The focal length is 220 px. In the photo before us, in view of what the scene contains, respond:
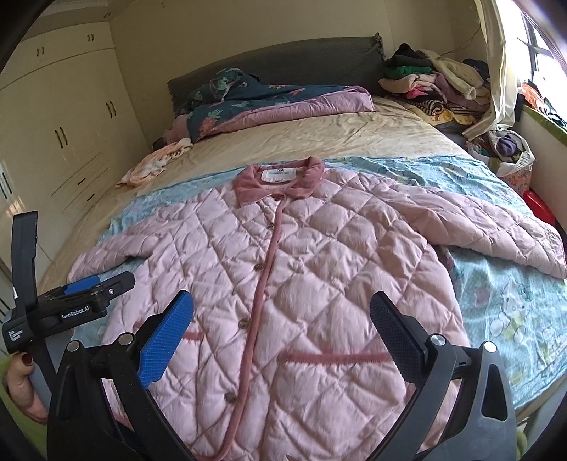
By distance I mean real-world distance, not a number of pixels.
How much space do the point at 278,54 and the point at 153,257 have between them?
6.654 feet

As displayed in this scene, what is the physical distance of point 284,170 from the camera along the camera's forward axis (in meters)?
0.57

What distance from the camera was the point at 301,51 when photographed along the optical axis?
1463 mm

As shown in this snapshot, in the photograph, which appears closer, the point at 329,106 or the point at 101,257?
the point at 101,257

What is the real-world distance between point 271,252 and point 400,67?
5.840ft

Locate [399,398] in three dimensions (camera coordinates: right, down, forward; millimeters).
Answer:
(121, 171, 151)

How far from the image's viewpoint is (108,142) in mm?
1746

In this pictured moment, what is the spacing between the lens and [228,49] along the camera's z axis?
62.74 inches

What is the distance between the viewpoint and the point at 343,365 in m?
0.20

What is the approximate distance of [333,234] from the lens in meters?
0.36

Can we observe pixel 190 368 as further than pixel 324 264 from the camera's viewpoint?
No

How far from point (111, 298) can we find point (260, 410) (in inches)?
7.36

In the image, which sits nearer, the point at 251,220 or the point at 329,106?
the point at 251,220

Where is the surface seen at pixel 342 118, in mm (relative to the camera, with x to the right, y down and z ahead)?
(321, -612, 1016)

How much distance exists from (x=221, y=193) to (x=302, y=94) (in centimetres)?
103.4

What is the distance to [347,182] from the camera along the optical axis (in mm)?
470

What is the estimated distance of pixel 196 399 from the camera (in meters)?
0.19
